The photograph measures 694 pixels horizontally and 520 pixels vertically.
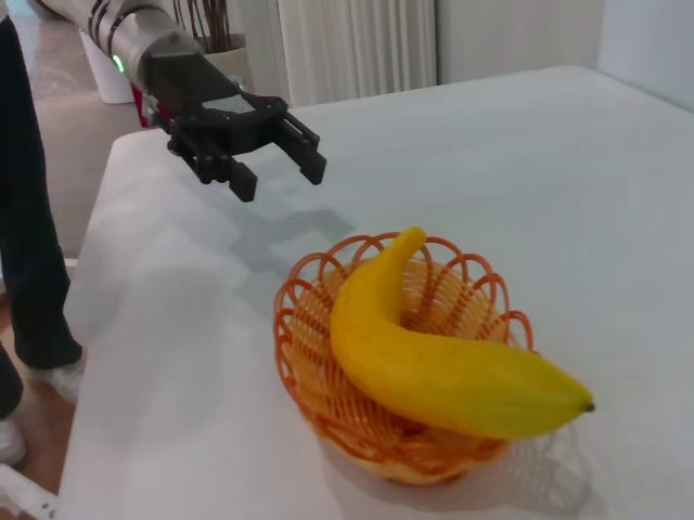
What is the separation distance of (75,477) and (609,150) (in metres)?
0.507

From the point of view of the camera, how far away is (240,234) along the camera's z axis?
52.8cm

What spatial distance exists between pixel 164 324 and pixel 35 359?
49.50 inches

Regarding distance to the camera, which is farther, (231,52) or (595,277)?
(231,52)

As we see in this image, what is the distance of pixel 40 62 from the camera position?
4726 millimetres

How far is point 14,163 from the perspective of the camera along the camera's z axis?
4.200ft

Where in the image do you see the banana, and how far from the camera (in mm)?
(435, 362), 266 mm

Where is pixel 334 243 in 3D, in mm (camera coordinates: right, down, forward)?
(-15, -14, 497)

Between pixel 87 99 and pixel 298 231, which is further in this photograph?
pixel 87 99

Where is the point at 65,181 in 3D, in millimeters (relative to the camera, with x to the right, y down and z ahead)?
(-1174, -326, 2699)

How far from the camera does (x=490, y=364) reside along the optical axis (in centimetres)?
25.3

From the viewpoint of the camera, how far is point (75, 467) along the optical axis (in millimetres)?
324

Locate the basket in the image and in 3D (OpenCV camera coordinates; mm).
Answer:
[315,368], at (-21, 57, 347)

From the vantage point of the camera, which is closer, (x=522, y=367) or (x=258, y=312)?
(x=522, y=367)

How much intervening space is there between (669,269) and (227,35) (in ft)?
7.718

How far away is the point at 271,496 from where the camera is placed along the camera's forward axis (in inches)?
11.65

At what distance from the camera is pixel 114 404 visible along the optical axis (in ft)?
1.189

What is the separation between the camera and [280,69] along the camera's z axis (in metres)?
1.913

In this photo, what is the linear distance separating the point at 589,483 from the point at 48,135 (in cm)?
345.6
